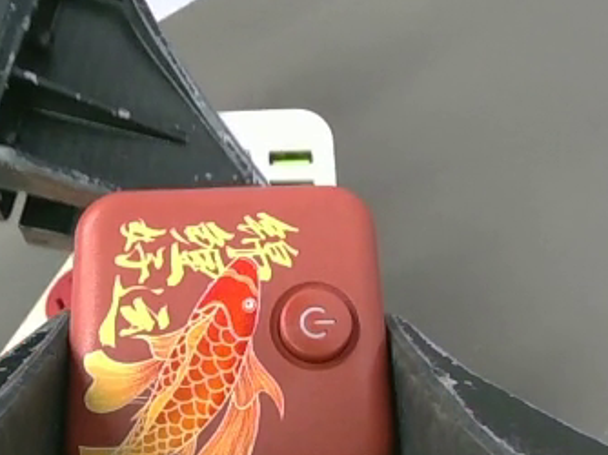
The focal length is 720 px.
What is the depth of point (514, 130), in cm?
32.7
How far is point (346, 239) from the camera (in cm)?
12.8
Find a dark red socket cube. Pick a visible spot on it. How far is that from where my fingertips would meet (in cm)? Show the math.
Where the fingertips would meet: at (235, 330), depth ≈ 14.9 cm
Dark red socket cube: at (230, 377), depth ≈ 11.8 cm
Forward = object depth − fingertip depth = 11.8 − 14.9 = -3.1 cm
Right of the fingertips ≈ 0.0 cm
Down from the fingertips ≈ 0.4 cm
Total distance = √(forward² + right² + down²) = √((-3.1)² + 0.0² + 0.4²) = 3.1 cm
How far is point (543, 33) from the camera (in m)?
0.358
